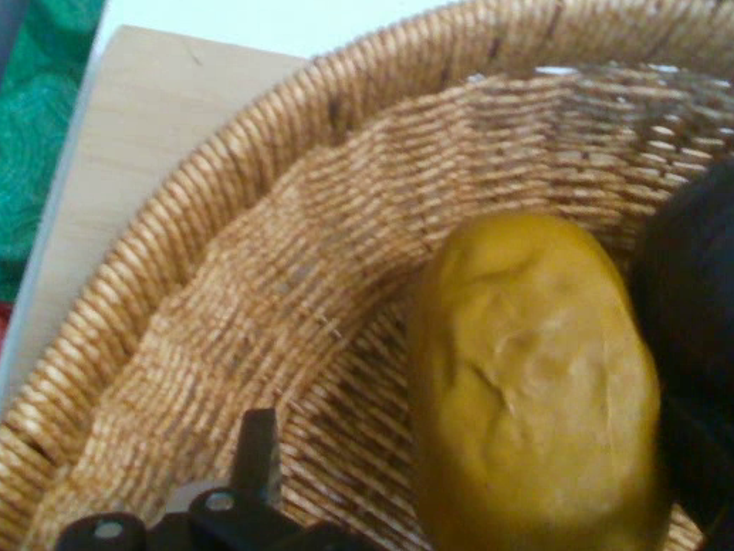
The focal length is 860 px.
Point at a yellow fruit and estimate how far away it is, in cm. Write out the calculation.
Pixel: (534, 382)
Edge pixels: (410, 394), (658, 382)
Size in the image = sqrt((658 - 410)^2 + (394 - 382)^2) = 248 px
Physical size: about 5.3 cm
Distance = focal length * physical size / size in the image = 860 * 5.3 / 248 = 18.4 cm
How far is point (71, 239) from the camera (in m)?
0.257
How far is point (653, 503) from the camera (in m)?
0.171
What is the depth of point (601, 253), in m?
0.197
